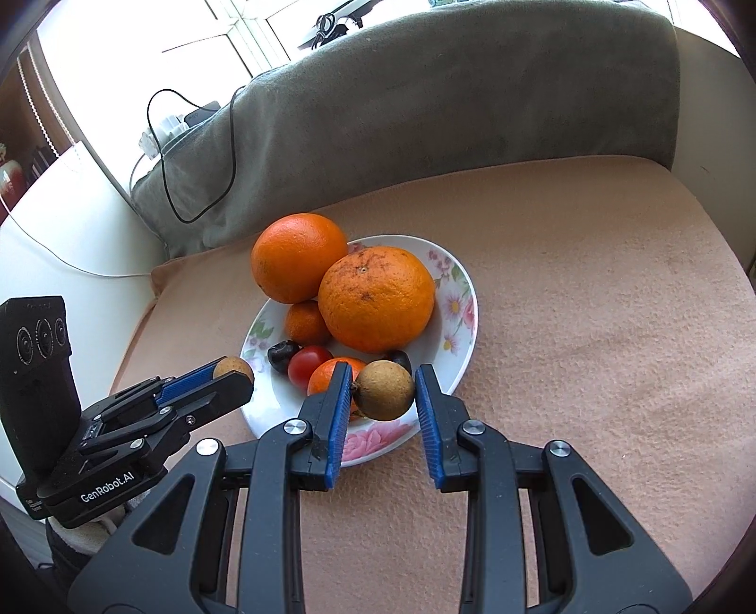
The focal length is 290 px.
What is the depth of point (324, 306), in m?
0.175
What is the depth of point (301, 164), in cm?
27.8
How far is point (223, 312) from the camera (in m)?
0.323
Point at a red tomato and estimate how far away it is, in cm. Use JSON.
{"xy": [311, 357], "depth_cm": 18.0}
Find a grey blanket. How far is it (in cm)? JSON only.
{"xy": [442, 90], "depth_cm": 20.7}
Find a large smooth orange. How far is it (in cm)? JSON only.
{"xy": [292, 254], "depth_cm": 18.5}
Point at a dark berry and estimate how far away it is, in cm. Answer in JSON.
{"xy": [282, 353], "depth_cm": 19.7}
